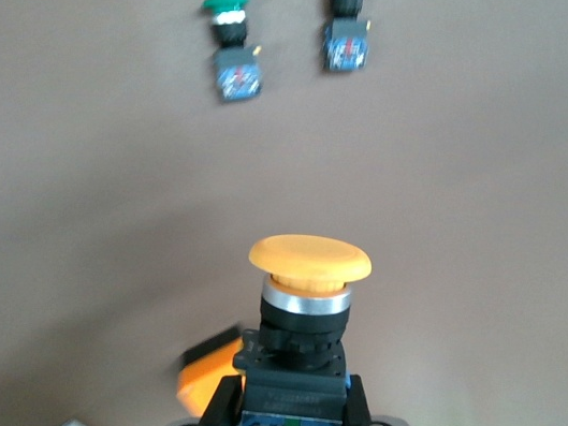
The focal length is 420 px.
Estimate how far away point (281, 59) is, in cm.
37.6
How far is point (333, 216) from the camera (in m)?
0.444
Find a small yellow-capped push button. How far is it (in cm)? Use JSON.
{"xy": [314, 265], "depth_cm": 13.3}
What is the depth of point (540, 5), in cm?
41.6
